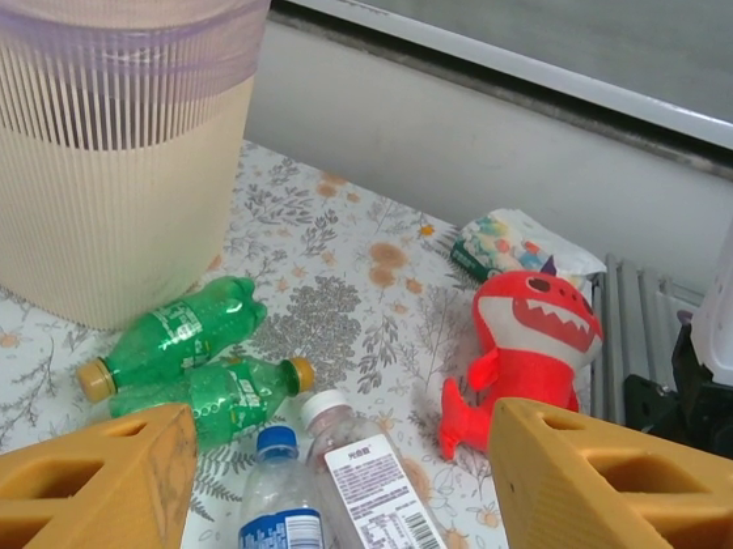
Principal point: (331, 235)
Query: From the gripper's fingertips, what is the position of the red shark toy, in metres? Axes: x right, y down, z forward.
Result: 0.184, 0.052, 0.365
